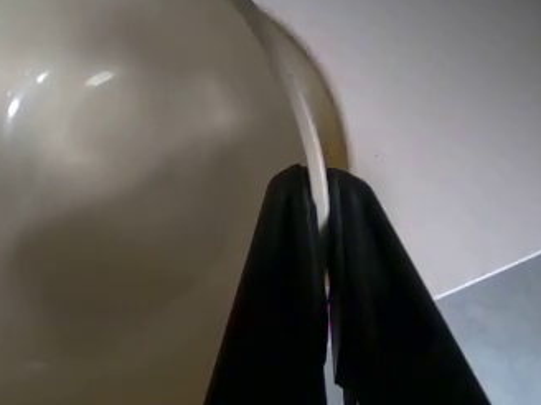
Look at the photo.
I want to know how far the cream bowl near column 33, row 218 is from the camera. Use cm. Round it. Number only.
19
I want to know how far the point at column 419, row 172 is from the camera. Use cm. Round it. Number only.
20
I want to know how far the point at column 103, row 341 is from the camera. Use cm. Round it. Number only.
18
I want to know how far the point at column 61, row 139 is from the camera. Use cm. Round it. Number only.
19
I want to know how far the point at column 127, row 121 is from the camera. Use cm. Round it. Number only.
19
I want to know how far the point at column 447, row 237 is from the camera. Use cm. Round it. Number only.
20
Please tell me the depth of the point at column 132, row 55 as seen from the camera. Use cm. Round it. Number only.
18
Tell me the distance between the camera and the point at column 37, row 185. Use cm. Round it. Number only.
19
